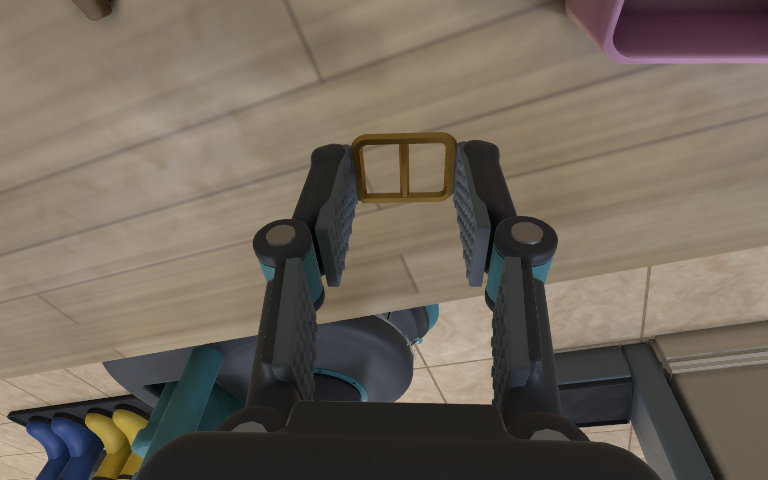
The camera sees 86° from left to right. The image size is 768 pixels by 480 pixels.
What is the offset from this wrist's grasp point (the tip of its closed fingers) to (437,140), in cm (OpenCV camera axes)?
(1.1, -1.8, -0.2)

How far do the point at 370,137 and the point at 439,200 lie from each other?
0.035m

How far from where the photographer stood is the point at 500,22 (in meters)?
0.181

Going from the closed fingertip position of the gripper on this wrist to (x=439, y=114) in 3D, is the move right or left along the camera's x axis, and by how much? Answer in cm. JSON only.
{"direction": "right", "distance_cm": 2.2}

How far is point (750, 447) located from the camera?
91.4 centimetres

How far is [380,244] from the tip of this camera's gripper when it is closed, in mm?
142

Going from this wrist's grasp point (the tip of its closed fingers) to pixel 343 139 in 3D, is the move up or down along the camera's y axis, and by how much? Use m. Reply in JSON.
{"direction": "up", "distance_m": 0.041}

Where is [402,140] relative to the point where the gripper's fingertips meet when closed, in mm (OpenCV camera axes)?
(-1, -18, -2)

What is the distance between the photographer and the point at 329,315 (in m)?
0.334

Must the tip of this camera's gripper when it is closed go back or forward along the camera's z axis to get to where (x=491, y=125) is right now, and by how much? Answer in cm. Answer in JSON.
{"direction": "forward", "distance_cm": 7.8}

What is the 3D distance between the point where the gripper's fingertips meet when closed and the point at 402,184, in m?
0.012

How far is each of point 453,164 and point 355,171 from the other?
0.034 meters

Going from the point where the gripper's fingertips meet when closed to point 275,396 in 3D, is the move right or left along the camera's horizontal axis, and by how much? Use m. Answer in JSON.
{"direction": "left", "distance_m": 0.028}

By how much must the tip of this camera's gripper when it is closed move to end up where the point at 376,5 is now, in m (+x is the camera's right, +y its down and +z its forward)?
(-0.010, -0.088, 0.043)

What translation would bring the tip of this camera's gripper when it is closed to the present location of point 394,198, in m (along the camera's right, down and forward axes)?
(-0.003, -0.001, 0.014)

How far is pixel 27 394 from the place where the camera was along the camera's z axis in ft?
5.312

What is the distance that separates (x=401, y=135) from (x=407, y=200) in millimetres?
26

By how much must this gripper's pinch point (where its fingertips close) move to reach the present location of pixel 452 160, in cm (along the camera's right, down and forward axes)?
(1.6, -1.3, 0.3)

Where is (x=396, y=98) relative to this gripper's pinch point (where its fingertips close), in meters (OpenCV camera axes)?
(0.000, -0.057, 0.071)

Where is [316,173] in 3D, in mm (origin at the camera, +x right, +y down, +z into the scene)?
(-21, -21, 127)
